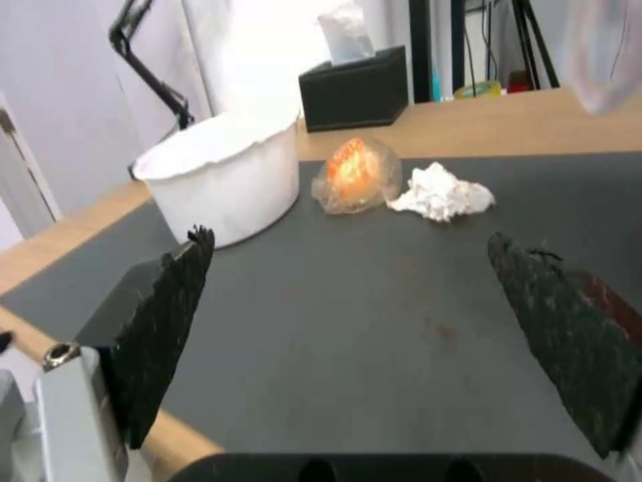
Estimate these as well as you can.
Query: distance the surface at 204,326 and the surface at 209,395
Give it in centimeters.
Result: Best guess: 7.4 centimetres.
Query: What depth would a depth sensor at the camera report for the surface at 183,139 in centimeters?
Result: 51.9 centimetres, roughly.
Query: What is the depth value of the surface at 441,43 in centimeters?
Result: 125.0 centimetres, roughly.
